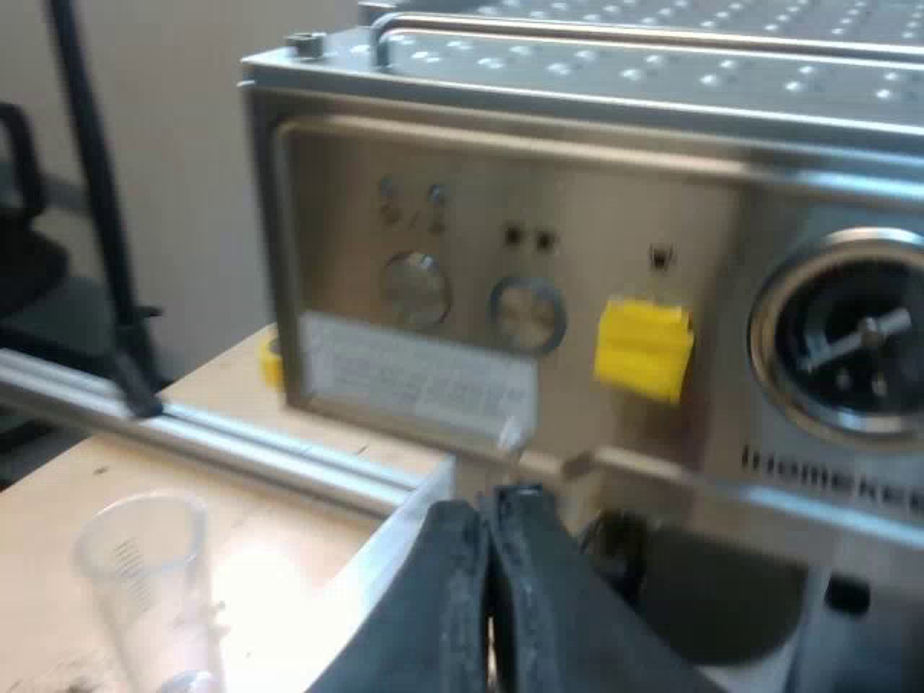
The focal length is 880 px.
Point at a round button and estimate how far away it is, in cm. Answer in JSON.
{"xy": [527, 306], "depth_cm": 20.9}
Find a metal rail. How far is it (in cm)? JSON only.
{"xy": [852, 51], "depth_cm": 22.9}
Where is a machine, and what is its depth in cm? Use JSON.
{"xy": [482, 173], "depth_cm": 19.9}
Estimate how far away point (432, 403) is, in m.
0.236
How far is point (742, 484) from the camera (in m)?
0.207
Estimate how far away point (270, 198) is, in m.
0.230
